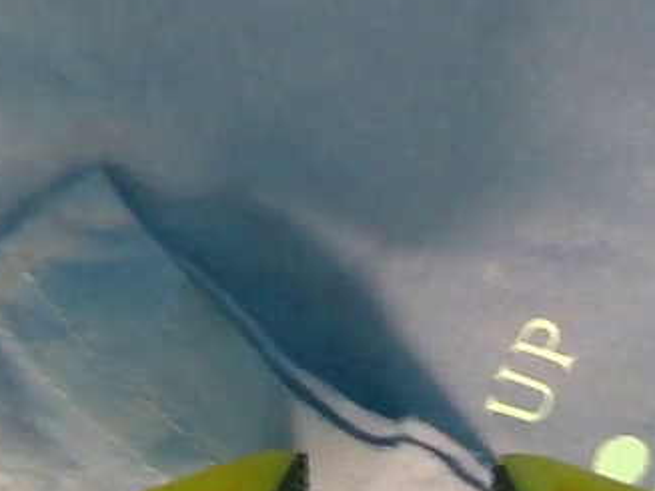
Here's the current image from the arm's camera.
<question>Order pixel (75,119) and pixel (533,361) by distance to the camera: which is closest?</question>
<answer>pixel (75,119)</answer>
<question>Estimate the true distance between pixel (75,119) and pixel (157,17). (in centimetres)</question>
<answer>approx. 1.8cm</answer>
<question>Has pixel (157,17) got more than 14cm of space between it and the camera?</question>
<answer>no</answer>
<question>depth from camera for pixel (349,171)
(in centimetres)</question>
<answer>approx. 11.6cm</answer>
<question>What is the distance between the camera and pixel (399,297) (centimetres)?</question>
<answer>approx. 12.2cm</answer>
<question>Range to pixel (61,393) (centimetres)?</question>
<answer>approx. 11.9cm</answer>
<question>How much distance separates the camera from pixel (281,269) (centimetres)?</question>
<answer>approx. 11.9cm</answer>
